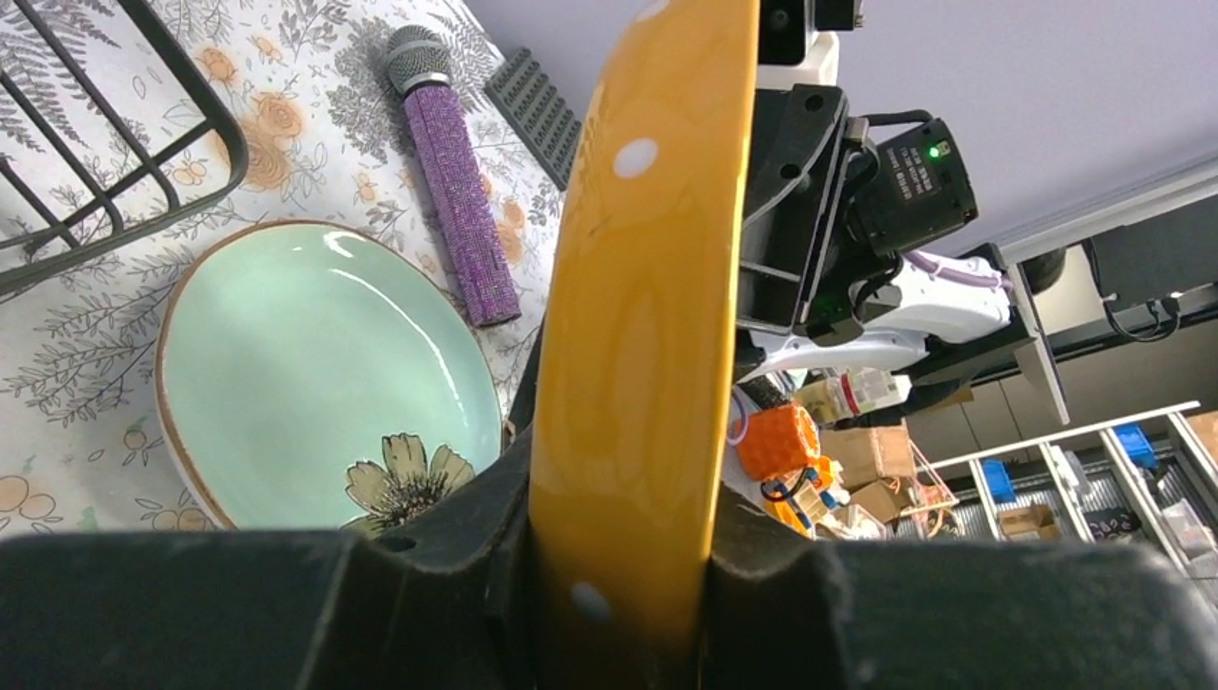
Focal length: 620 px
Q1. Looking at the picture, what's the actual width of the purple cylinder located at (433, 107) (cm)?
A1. approximately 3.7 cm

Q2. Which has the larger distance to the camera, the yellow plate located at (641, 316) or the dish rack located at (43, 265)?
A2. the dish rack

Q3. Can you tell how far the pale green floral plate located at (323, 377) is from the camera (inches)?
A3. approximately 12.9 in

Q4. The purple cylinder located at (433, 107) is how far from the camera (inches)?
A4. approximately 18.2 in

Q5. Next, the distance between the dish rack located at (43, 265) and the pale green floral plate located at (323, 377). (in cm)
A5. approximately 17.2 cm

